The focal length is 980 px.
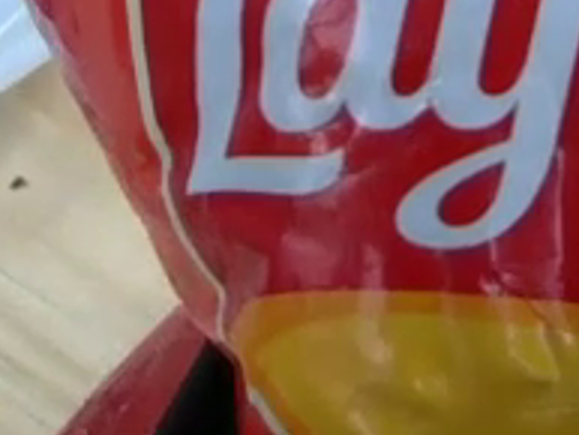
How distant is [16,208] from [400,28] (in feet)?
0.755

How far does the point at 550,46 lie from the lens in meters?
0.063

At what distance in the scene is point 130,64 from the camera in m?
0.072

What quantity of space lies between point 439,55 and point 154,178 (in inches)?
0.94

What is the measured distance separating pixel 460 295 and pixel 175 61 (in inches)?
1.00

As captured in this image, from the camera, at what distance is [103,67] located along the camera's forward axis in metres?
0.074

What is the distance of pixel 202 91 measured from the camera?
0.230 ft

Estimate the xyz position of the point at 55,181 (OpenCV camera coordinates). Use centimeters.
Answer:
(-6.4, -1.0, 29.5)

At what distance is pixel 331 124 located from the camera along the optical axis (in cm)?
6.7

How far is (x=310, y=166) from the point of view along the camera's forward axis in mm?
68

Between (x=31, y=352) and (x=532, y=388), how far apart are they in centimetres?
19.5

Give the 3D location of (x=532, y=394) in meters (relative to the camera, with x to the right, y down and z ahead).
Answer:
(0.017, 0.013, 0.068)

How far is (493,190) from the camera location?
66 mm

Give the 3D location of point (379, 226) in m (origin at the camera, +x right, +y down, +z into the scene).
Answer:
(0.006, 0.001, 0.068)

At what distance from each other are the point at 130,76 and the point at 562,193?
0.031m

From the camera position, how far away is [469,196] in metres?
0.066

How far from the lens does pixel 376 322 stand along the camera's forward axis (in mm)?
69
